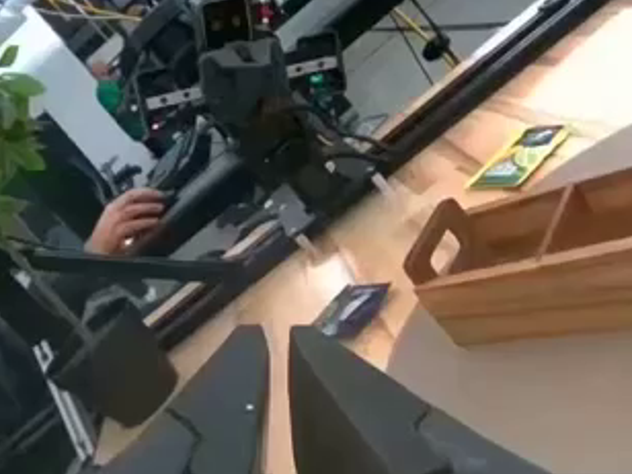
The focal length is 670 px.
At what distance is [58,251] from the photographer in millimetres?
733

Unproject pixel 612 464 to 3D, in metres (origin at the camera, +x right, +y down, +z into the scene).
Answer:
(0.124, 0.097, 0.301)

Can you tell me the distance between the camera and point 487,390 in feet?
1.27

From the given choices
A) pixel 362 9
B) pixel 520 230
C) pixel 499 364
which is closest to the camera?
pixel 499 364

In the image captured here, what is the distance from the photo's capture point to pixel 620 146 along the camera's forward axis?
1.650 ft

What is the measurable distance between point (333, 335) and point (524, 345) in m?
0.17

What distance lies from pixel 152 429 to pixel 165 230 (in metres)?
1.08

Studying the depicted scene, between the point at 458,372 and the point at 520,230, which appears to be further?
the point at 520,230

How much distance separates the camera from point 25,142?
0.59 meters

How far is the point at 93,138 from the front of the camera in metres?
4.14

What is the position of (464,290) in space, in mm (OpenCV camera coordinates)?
(86, 32, 409)

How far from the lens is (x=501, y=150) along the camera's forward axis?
0.62 m

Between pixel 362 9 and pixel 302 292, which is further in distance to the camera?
pixel 362 9

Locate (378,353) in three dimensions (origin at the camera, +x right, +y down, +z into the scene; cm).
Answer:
(4.3, 8.4, 48.8)

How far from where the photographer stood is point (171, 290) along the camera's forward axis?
2.984 feet

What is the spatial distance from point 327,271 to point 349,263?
29mm

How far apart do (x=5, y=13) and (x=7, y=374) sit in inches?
138.99

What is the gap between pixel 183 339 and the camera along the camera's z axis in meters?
0.78

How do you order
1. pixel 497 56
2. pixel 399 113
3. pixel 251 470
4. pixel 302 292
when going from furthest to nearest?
pixel 399 113, pixel 497 56, pixel 302 292, pixel 251 470

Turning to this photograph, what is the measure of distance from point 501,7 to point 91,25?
102.07 inches

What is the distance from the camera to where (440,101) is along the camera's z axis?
804 millimetres

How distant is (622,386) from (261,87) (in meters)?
0.34

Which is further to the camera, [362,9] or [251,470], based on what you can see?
[362,9]
